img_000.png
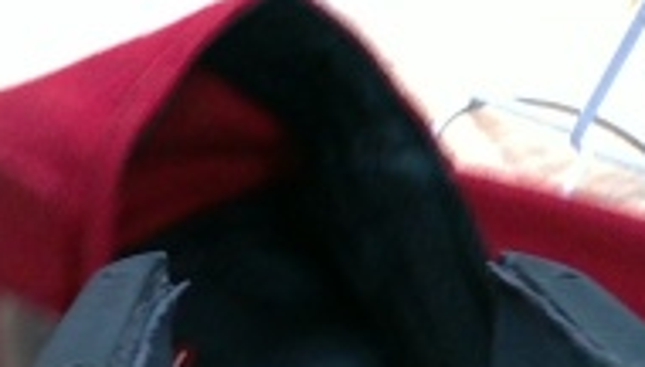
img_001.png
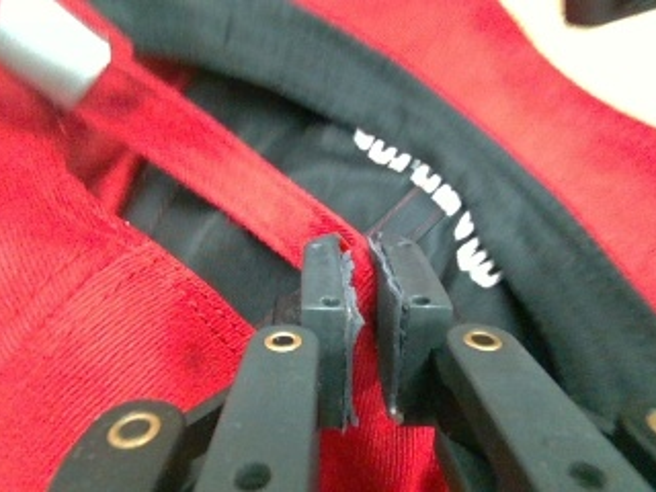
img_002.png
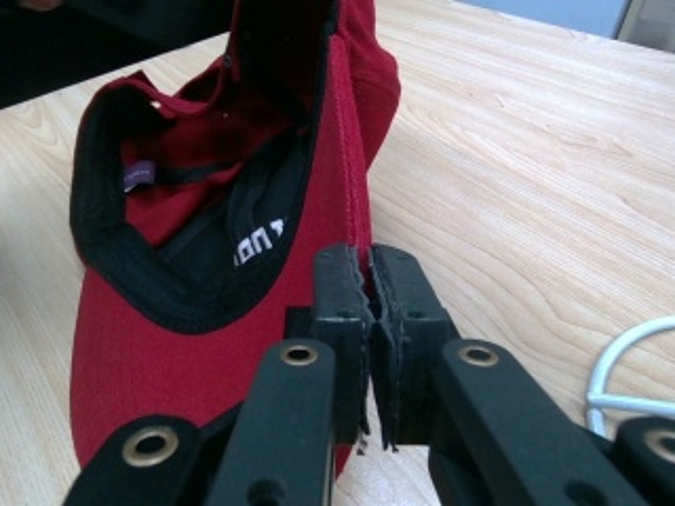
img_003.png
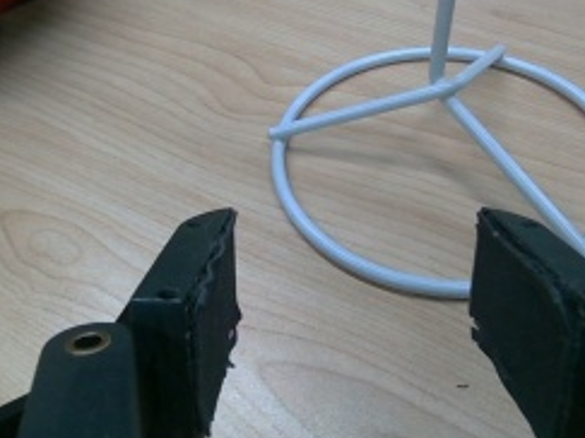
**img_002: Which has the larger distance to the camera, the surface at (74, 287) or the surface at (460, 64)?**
The surface at (460, 64).

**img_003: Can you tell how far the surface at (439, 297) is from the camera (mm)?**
165 millimeters.

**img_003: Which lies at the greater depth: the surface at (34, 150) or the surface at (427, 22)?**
The surface at (427, 22).

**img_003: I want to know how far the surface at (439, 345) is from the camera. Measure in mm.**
155 millimeters.

